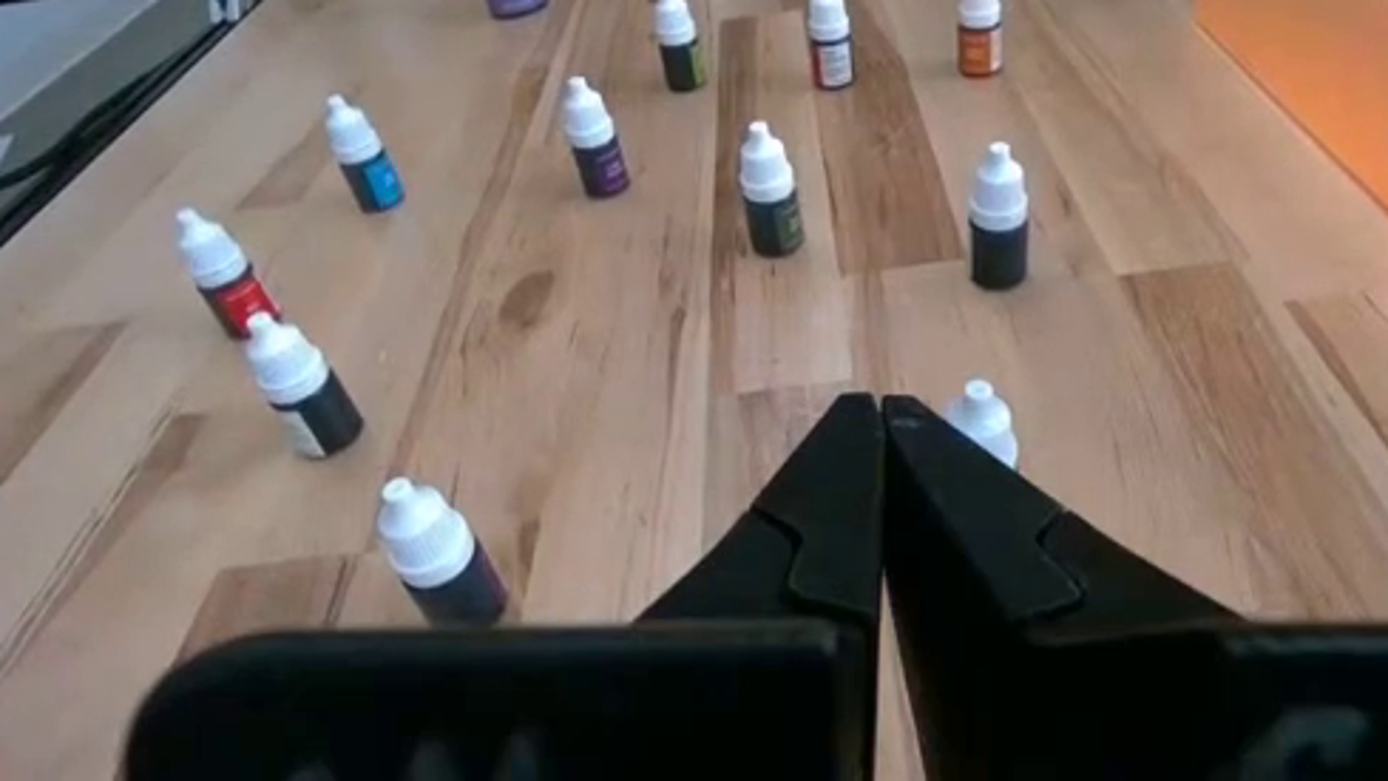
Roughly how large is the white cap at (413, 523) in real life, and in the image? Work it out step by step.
Real span ≈ 2.5 cm
Opposite edges: (384, 484), (452, 575)
Span in pixels = sqrt((452 - 384)^2 + (575 - 484)^2) = 114 px
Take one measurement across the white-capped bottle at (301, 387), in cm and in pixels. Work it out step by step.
Real span ≈ 4.6 cm
Opposite edges: (257, 313), (338, 450)
Span in pixels = sqrt((338 - 257)^2 + (450 - 313)^2) = 159 px
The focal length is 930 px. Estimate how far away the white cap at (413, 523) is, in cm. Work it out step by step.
Distance = focal length * real span / span in pixels = 930 * 2.5 / 114 = 20.4 cm
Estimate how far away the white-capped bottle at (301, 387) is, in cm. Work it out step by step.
Distance = focal length * real span / span in pixels = 930 * 4.6 / 159 = 26.9 cm
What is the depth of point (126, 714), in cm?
21.7
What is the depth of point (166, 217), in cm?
40.8
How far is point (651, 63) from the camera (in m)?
0.468
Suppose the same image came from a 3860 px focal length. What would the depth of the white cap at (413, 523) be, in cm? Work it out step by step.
Distance = focal length * real span / span in pixels = 3860 * 2.5 / 114 = 84.6 cm
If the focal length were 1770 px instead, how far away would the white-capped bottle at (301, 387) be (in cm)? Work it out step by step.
Distance = focal length * real span / span in pixels = 1770 * 4.6 / 159 = 51.2 cm
